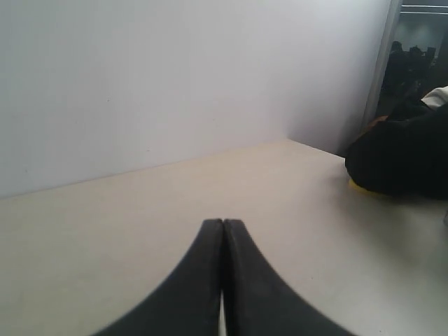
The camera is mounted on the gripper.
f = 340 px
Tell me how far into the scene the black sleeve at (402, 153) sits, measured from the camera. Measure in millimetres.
700 millimetres
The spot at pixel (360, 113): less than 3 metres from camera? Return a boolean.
True
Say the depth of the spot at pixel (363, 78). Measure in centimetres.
137 centimetres
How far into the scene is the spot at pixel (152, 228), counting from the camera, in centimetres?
57 centimetres
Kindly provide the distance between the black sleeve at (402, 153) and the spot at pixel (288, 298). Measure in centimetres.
72 centimetres
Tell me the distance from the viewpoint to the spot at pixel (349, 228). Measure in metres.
0.61 metres
